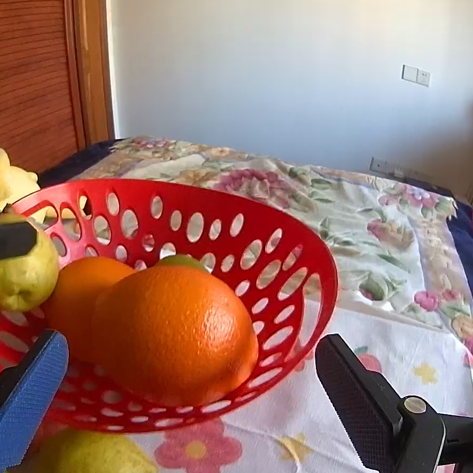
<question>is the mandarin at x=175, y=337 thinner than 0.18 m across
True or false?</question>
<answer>True.</answer>
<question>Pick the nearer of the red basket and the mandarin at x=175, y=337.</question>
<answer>mandarin</answer>
